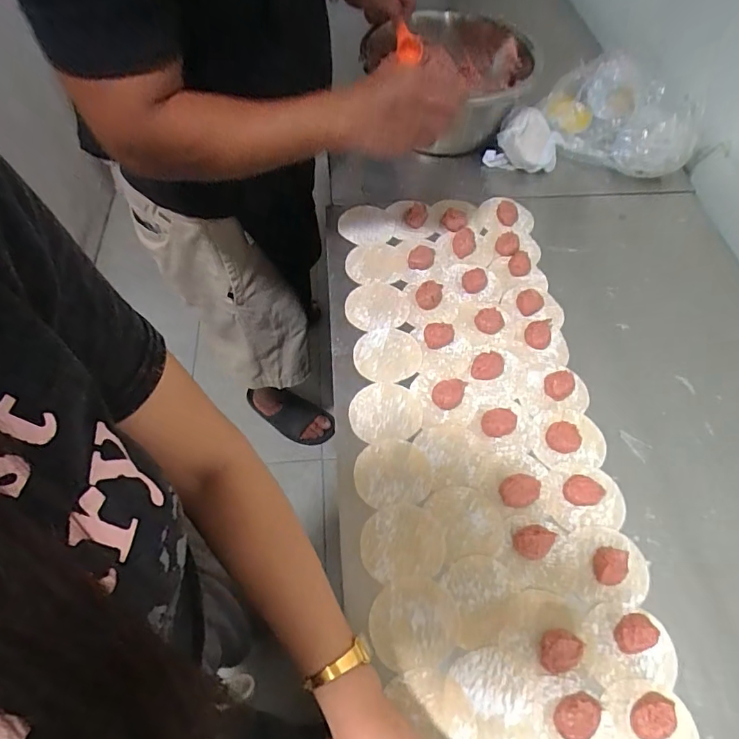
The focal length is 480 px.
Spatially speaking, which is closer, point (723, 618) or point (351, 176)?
point (723, 618)

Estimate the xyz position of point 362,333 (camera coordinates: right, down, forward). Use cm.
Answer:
(-0.9, -4.7, 62.7)

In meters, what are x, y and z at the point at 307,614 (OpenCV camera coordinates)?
(-0.045, 0.177, 0.348)

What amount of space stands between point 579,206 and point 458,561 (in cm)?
56.1

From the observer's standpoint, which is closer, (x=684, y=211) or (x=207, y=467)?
(x=207, y=467)

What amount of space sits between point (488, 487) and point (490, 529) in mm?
45

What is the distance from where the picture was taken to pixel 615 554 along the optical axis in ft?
1.57

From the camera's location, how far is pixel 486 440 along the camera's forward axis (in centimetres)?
55.5

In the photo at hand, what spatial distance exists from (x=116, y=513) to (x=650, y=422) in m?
0.58

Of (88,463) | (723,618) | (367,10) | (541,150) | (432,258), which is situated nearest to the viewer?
(88,463)

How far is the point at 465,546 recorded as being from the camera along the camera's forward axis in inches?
19.52

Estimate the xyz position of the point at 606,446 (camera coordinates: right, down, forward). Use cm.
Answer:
(27.4, 8.8, 55.8)

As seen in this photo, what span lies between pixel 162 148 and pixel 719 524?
74.2cm

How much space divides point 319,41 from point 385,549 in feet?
2.58

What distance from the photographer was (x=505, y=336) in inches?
25.25

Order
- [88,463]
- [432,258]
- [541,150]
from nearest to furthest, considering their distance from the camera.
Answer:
[88,463] < [432,258] < [541,150]

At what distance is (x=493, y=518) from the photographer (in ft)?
1.68

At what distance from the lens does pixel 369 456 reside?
54.7 centimetres

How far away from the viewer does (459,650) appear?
447 mm

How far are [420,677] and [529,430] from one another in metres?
0.28

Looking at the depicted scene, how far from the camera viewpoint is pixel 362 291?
0.67 m

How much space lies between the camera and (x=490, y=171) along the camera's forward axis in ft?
2.61
